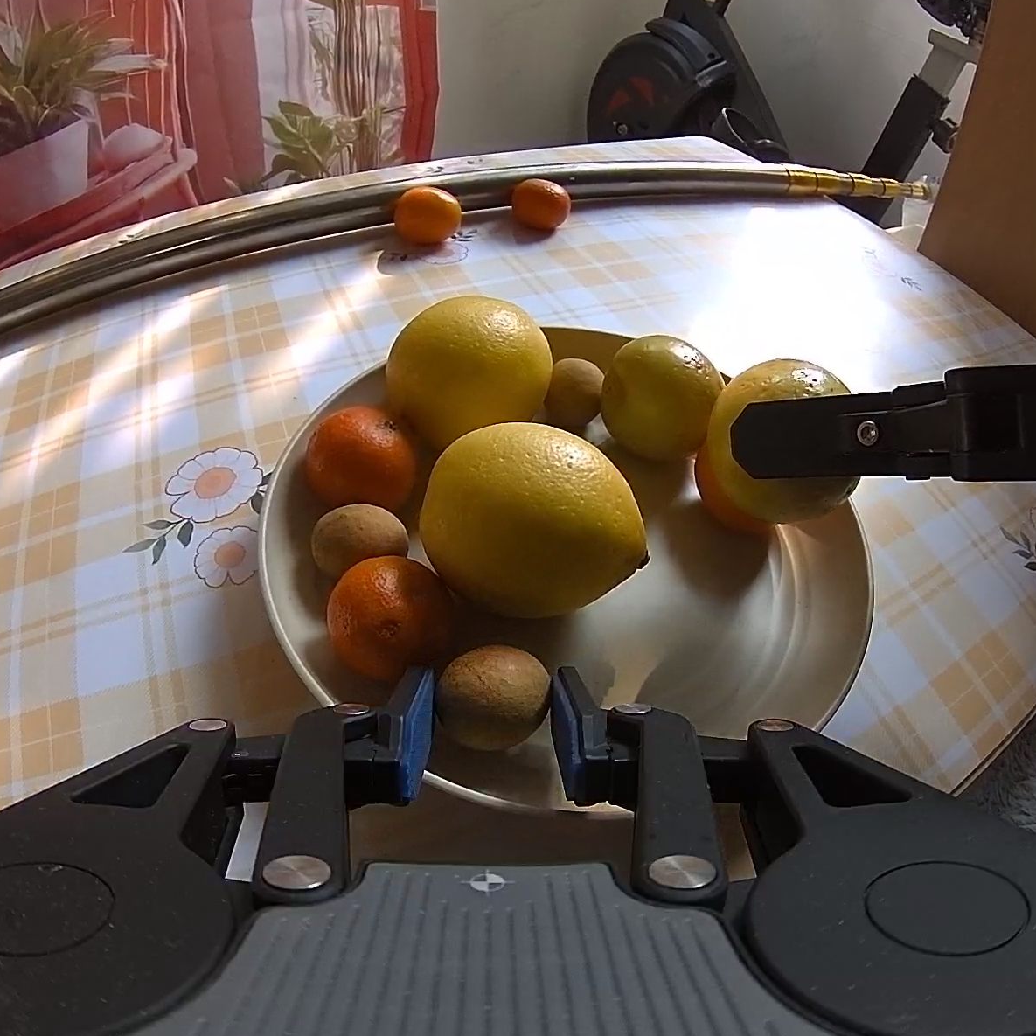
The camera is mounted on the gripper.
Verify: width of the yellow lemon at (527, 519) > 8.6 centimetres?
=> Nope.
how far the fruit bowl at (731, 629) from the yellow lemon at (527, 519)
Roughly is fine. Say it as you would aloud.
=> Nine centimetres.
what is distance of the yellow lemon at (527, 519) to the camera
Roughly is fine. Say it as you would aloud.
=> Sixteen centimetres.
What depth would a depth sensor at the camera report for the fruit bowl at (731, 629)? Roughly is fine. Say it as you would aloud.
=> Twenty centimetres.
